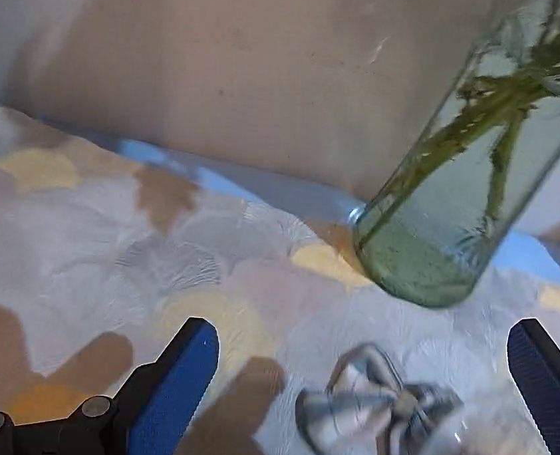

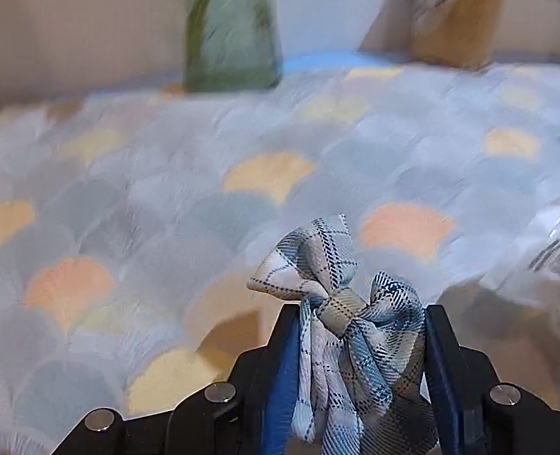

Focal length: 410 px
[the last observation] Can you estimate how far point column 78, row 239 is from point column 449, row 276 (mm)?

212 mm

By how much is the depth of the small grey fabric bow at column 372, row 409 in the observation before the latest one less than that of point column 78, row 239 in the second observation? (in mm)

42 mm

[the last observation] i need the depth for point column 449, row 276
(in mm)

198 mm

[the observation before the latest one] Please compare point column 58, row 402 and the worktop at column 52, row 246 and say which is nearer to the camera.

point column 58, row 402

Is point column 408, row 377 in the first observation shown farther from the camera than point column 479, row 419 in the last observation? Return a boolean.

true

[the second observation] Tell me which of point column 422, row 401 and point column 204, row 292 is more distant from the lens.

point column 204, row 292

